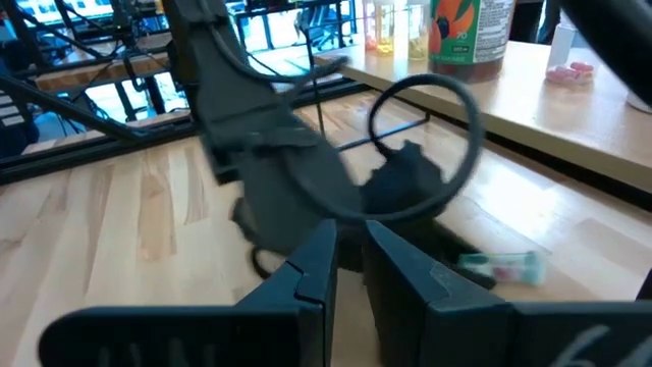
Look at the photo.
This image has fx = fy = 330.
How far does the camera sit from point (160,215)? That's 418 mm.
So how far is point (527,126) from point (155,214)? Looks like 413 mm.
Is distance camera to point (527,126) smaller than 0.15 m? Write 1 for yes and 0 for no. 0
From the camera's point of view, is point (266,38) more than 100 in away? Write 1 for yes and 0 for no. 1
